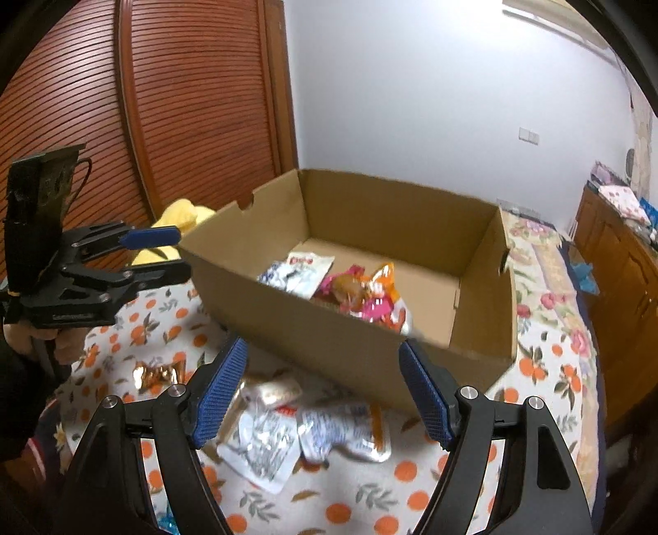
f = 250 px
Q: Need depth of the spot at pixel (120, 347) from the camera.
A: 26.4 cm
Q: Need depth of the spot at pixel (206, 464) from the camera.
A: 16.3 cm
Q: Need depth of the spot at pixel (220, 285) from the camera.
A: 21.2 cm
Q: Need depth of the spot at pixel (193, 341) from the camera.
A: 27.6 cm
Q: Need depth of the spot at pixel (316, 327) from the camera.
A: 16.9 cm
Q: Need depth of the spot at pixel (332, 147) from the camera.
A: 201.6 cm
